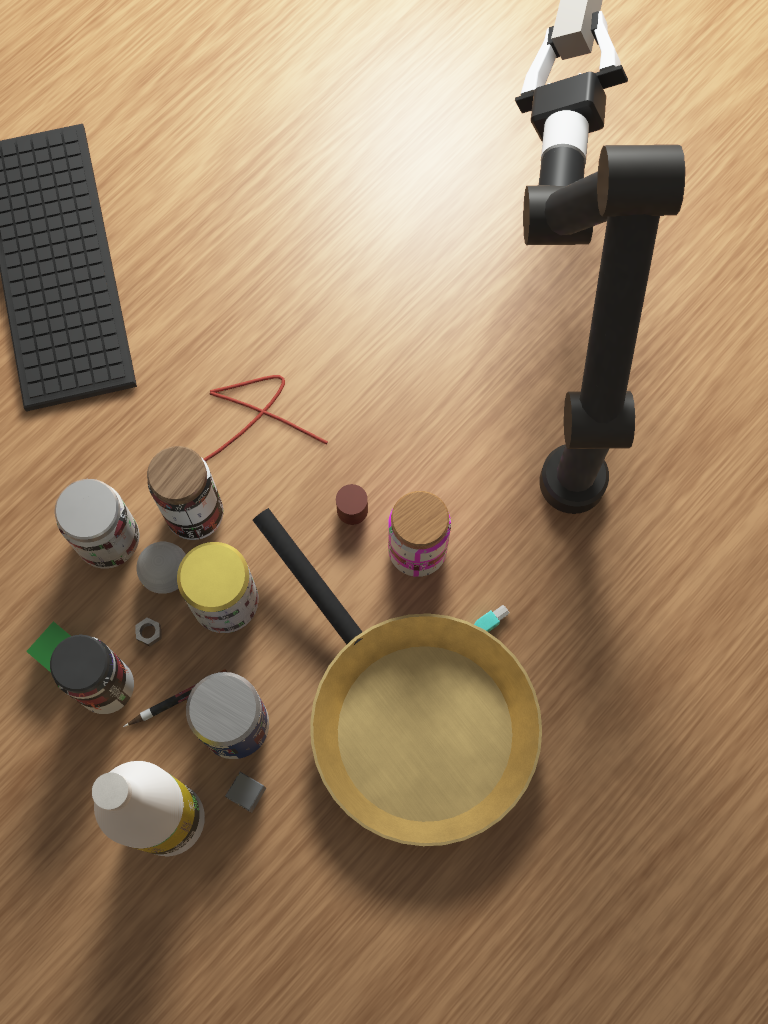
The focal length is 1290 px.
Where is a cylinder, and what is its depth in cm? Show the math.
Pixel: (352, 504)
Edges: (352, 484), (352, 524)
Apparent size = 524 - 484 = 40 px
Actual size ≈ 4.5 cm
Distance from the camera = focal length × actual size / apparent size = 1290 × 4.5 / 40 = 145.1 cm
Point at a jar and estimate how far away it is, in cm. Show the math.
Pixel: (91, 674)
Edges: (70, 695), (113, 652)
Apparent size = √((113 - 70)² + (695 - 652)²) = 61 px
Actual size ≈ 5.9 cm
Distance from the camera = focal length × actual size / apparent size = 1290 × 5.9 / 61 = 124.8 cm
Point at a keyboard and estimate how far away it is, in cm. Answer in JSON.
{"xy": [59, 272], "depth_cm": 153.3}
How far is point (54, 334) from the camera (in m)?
1.506
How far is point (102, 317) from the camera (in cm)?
151.2
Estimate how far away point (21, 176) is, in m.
1.573
